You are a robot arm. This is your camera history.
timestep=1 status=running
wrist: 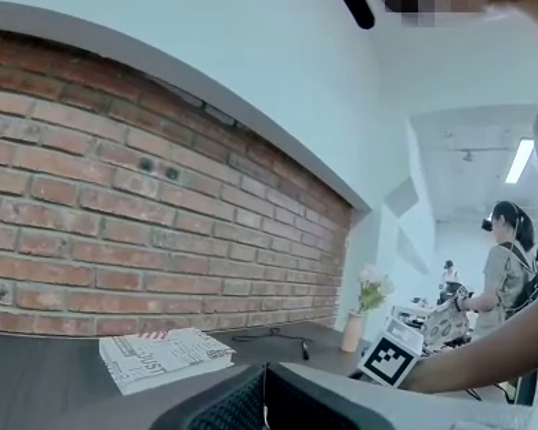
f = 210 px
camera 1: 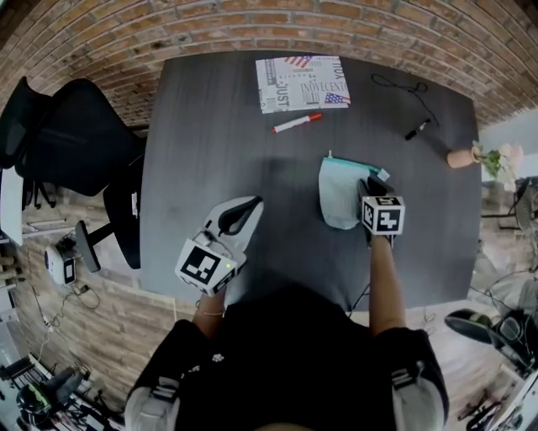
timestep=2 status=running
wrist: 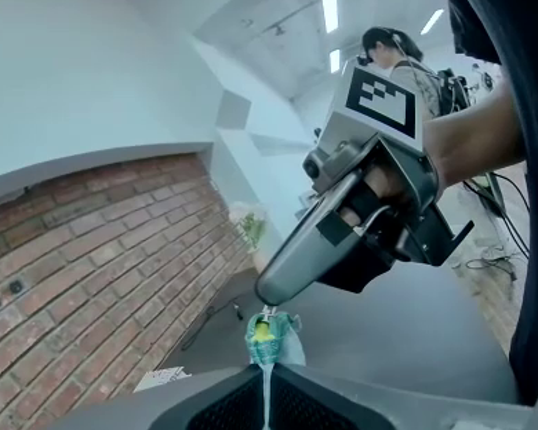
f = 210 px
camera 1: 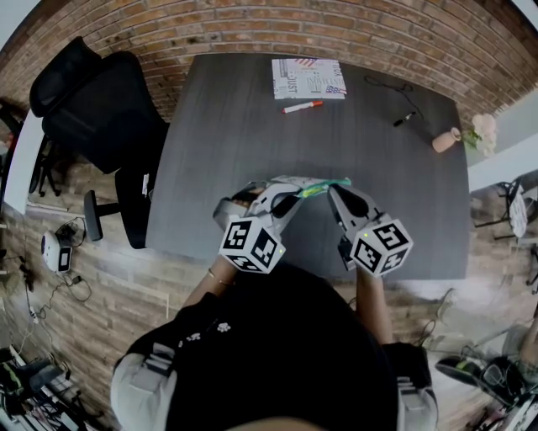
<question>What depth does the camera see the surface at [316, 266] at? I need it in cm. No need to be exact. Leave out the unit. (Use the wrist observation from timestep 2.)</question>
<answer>13</answer>
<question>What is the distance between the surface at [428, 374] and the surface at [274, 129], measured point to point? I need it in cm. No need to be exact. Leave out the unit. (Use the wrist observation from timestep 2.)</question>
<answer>260</answer>
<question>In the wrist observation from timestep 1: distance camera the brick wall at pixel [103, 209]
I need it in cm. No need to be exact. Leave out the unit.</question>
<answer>42</answer>
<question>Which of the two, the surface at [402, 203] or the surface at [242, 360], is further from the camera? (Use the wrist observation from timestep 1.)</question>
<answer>surface at [402, 203]</answer>
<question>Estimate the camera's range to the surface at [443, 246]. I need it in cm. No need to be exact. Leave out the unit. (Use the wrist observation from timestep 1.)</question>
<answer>377</answer>
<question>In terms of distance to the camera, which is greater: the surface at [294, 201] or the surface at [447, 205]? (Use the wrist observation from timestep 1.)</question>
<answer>surface at [447, 205]</answer>
